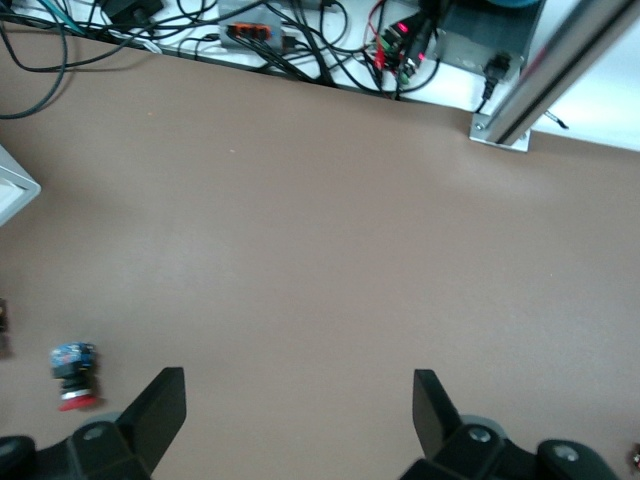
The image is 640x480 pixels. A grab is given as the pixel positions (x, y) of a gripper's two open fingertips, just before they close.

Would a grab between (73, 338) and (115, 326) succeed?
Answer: No

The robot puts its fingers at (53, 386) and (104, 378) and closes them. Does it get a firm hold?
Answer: Yes

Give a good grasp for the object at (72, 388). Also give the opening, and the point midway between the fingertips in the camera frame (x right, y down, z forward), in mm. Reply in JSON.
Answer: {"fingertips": [[56, 380], [100, 368]], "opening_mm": 56, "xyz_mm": [-309, 165, 485]}

